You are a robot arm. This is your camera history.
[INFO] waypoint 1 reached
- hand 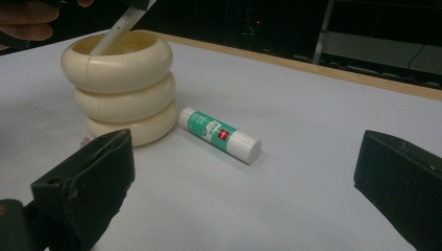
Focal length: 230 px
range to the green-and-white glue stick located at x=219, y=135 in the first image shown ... 23.1 cm
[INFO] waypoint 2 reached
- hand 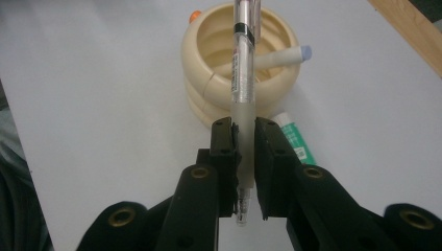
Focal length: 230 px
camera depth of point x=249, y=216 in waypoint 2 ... 23.2 cm
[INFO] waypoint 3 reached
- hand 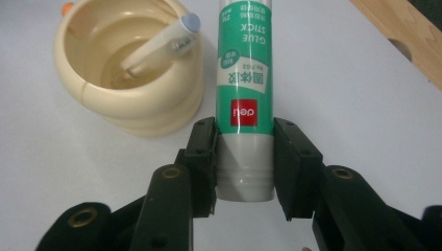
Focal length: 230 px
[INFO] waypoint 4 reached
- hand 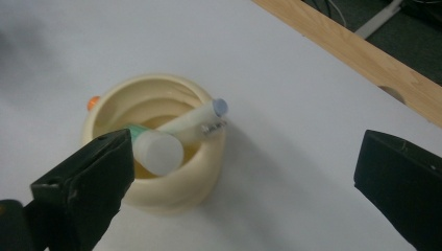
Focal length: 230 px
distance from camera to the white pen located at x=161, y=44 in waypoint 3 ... 14.6 cm
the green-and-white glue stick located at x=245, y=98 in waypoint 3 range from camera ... 9.2 cm
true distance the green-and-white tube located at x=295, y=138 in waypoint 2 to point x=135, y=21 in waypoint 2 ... 25.2 cm
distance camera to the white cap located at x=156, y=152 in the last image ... 13.6 cm
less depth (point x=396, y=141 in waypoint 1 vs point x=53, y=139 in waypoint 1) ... point x=396, y=141 in waypoint 1
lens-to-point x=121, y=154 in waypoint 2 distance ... 24.2 cm
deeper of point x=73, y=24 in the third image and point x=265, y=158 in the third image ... point x=73, y=24 in the third image
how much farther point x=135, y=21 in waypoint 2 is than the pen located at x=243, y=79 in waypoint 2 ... 20.4 cm
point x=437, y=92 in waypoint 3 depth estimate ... 26.9 cm
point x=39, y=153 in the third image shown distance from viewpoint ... 22.1 cm
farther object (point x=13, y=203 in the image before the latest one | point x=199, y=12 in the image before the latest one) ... point x=199, y=12 in the image before the latest one
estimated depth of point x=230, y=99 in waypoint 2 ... 17.5 cm
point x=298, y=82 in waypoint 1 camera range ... 36.9 cm
